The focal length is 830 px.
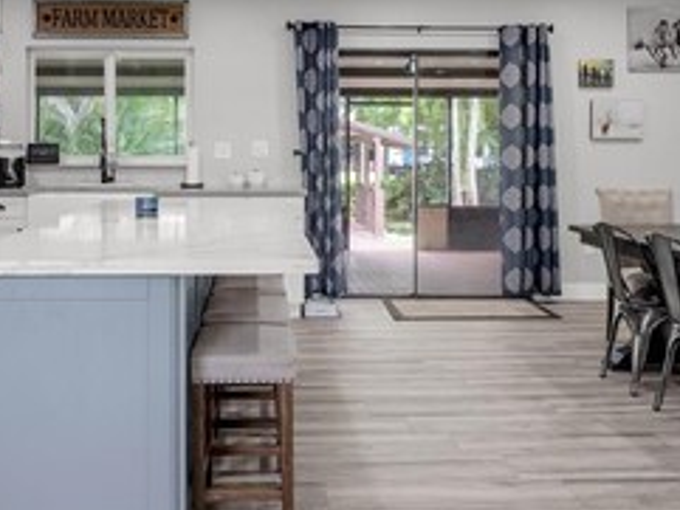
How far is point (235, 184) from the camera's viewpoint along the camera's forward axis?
6455mm

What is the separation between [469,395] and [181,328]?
2238 mm

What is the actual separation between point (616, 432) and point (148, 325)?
233 centimetres

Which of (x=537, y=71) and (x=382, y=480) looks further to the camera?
(x=537, y=71)

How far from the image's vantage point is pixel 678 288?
3.99 metres

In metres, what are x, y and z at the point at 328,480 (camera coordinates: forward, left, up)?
(3.24, 0.05, -0.82)

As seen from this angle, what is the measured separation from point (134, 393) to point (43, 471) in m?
0.35

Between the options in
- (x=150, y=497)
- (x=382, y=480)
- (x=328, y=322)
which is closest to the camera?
(x=150, y=497)

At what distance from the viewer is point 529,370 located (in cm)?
484

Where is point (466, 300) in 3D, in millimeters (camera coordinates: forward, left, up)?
(6785, -987, -324)

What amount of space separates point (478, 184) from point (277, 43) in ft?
6.88

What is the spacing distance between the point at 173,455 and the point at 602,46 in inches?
218

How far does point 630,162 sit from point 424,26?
6.65 feet

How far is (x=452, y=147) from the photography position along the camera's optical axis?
705cm

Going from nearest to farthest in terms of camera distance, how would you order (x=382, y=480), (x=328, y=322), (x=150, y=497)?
(x=150, y=497) < (x=382, y=480) < (x=328, y=322)

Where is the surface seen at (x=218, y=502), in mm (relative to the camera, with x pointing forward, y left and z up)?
(3060, 439, -861)

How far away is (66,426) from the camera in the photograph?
2435 mm

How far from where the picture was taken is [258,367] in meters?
2.59

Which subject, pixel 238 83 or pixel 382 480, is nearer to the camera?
pixel 382 480

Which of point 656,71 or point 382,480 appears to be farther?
point 656,71

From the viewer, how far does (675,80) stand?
6.89 m

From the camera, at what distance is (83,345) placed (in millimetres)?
2405

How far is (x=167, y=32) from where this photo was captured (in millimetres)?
6393
